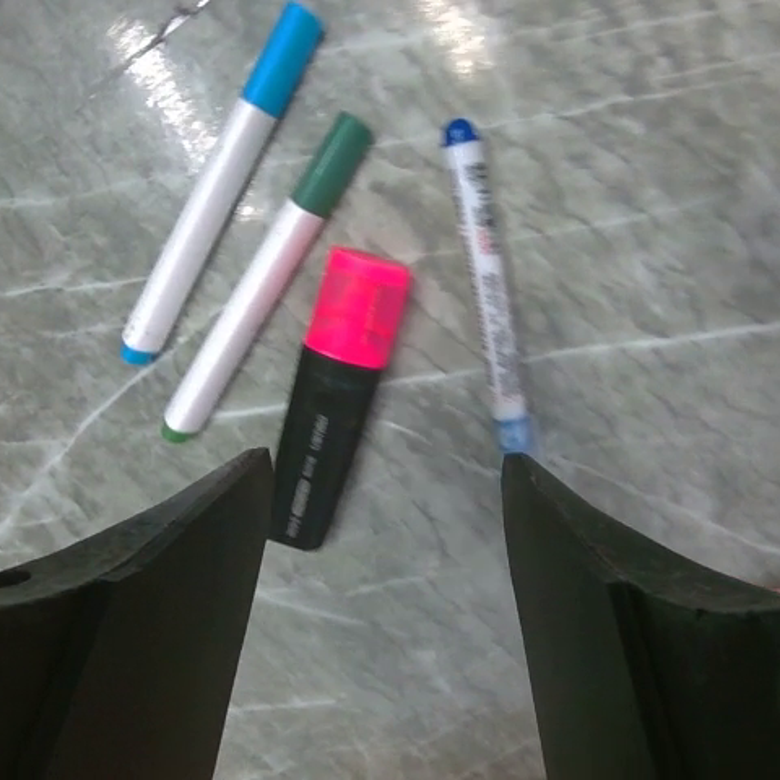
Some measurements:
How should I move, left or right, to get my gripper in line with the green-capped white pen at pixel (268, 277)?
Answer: Left.
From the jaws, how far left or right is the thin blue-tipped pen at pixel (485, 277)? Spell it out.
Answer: Three centimetres to the right.
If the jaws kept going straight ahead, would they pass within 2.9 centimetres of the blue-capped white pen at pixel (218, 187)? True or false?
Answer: False.
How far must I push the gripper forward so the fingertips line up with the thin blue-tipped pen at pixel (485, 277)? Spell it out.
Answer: Seven centimetres.
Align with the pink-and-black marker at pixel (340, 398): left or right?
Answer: Left.
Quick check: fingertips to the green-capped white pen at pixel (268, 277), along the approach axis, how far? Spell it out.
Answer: Seven centimetres.
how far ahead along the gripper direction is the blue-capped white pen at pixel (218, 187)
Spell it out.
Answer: Nine centimetres.
